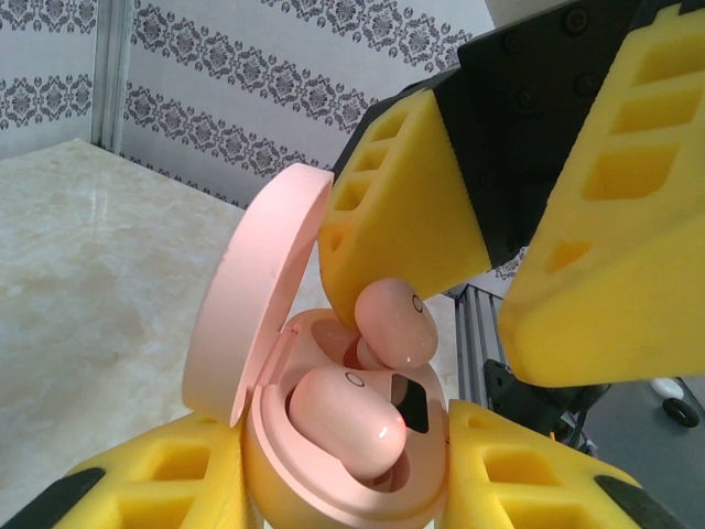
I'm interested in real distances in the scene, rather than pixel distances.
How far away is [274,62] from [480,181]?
657 mm

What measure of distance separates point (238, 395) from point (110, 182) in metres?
0.703

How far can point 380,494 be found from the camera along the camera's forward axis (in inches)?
2.64

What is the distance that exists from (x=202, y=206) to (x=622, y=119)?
2.268ft

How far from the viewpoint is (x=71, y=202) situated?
0.584 metres

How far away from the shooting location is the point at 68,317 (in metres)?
0.426

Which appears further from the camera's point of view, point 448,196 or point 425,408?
point 448,196

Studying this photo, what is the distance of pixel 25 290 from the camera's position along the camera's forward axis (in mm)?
434

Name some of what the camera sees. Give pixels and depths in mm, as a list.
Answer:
- pink case [264, 463]: 68 mm

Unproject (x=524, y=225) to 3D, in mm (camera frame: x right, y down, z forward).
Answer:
(62, -15, 148)

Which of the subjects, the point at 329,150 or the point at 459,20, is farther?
the point at 329,150

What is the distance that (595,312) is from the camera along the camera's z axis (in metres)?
0.059

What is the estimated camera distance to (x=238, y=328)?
6.6cm

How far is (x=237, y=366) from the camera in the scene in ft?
0.220

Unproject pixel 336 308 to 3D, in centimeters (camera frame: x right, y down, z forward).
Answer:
(-0.2, 0.9, 10.1)

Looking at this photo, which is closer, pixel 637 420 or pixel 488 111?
pixel 488 111

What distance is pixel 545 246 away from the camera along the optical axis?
6.5 cm

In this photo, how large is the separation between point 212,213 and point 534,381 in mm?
681
